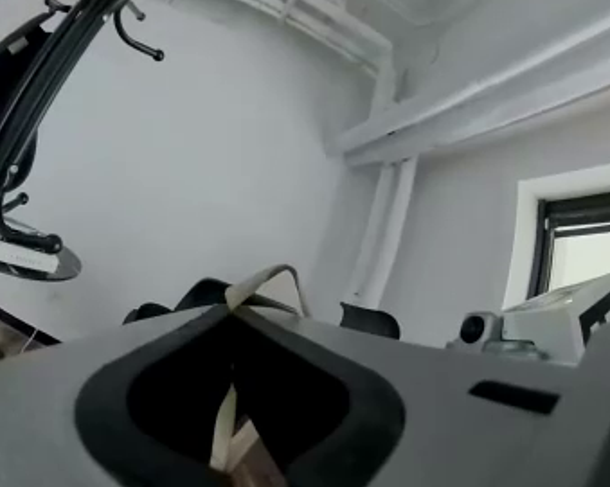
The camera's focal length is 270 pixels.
- depth reading for the spot at x=108, y=274: 137 cm
- the spot at x=306, y=130/the spot at x=204, y=209 farther from lens: The spot at x=306, y=130
- the spot at x=101, y=135 depth: 127 cm
- the spot at x=114, y=317 depth value: 141 cm
- closer one (the spot at x=393, y=133, the spot at x=373, y=184): The spot at x=393, y=133
